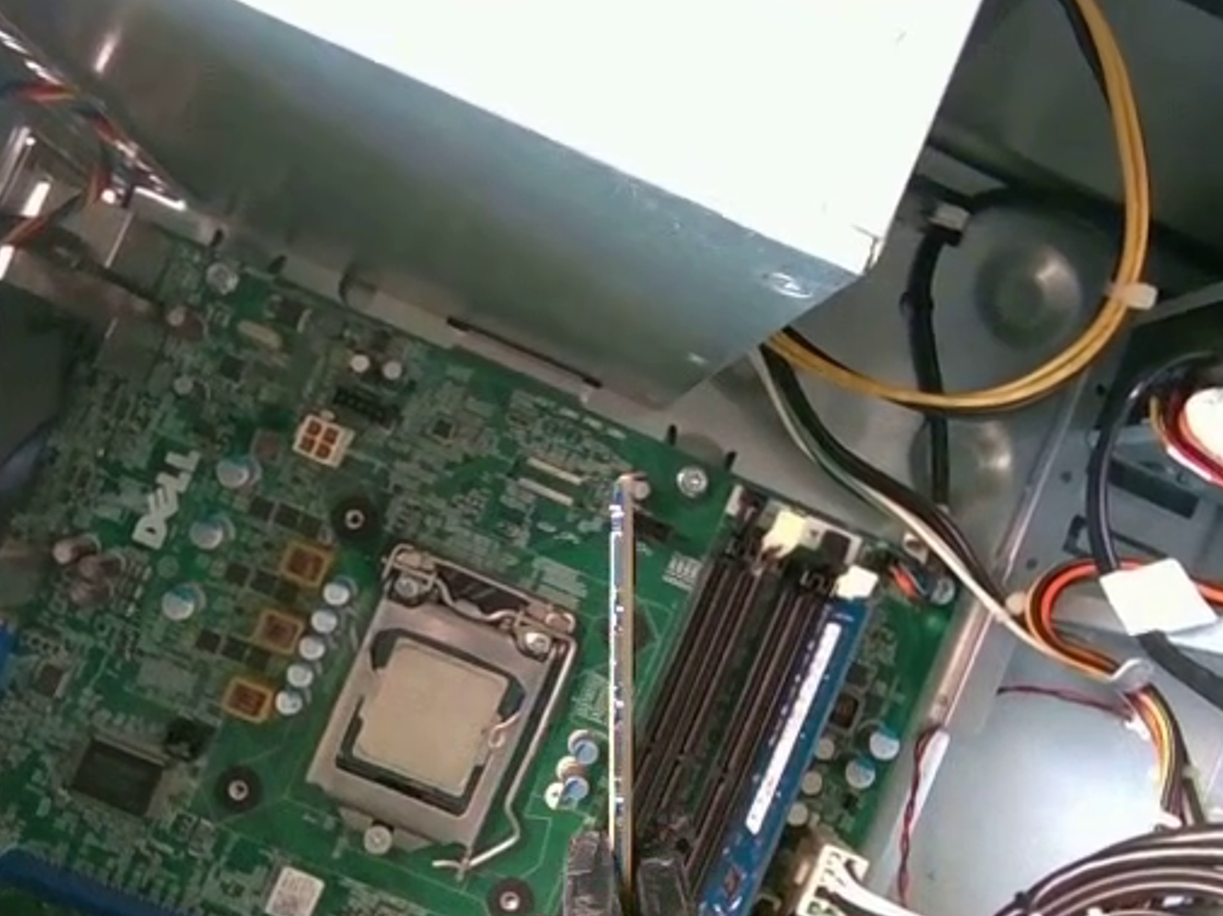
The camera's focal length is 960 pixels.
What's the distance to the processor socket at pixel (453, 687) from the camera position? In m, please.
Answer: Roughly 0.242 m from the viewpoint.
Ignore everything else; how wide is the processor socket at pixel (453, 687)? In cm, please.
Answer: About 5.1 cm, judging by the image.
